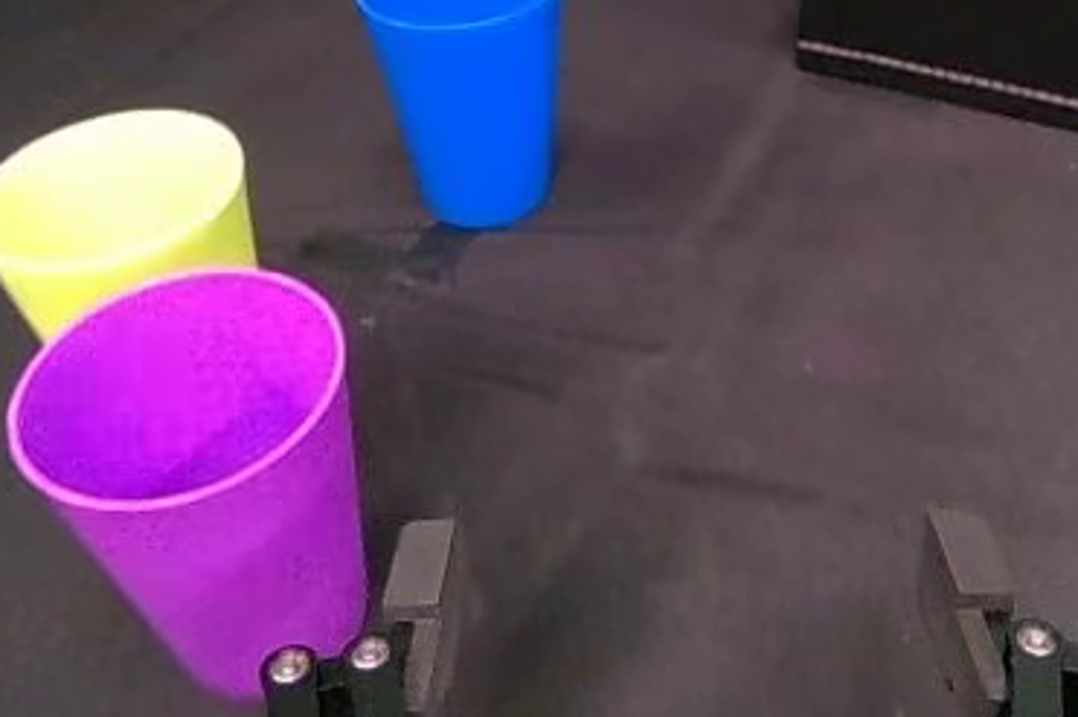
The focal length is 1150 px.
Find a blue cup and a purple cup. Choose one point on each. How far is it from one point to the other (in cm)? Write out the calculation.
Blue cup: pixel (448, 4), depth ≈ 38.9 cm
Purple cup: pixel (178, 425), depth ≈ 25.9 cm
Difference in the image plane ≈ 12.5 cm
Depth difference = 38.9 - 25.9 = 13.0 cm
Total distance = √(difference in the image plane² + depth difference²) = √(12.5² + 13.0²) = 18.0 cm
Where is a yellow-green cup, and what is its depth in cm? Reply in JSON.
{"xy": [120, 201], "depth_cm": 30.1}
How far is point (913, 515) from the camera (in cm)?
28.7
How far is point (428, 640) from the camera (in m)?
0.156
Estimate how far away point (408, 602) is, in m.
0.160
